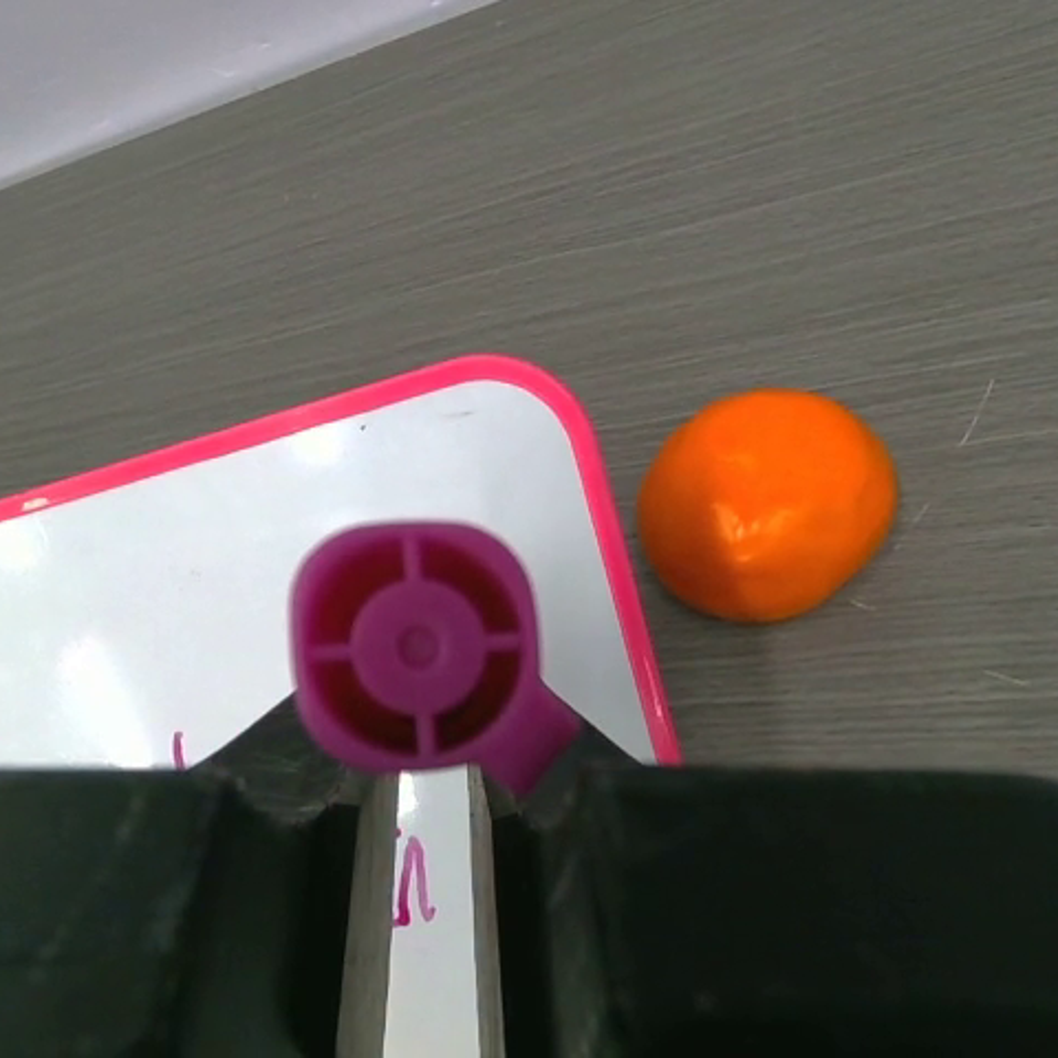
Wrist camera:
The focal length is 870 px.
The orange fruit at (768,501) measures 80 millimeters across.
Between the magenta plastic marker at (415,638) and the whiteboard at (82,622), the one more in the foreground is the magenta plastic marker.
The picture puts the orange fruit at (768,501) at a depth of 267 millimeters.
